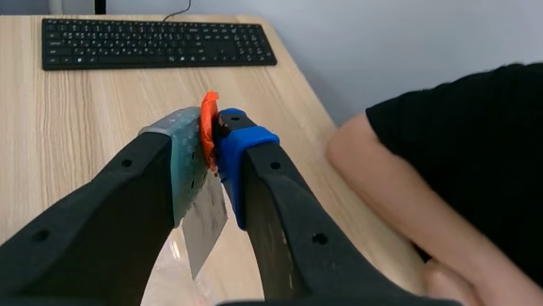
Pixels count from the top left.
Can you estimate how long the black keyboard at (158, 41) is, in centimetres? approximately 41.0 cm
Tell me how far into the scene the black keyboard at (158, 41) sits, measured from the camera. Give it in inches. approximately 26.2 in
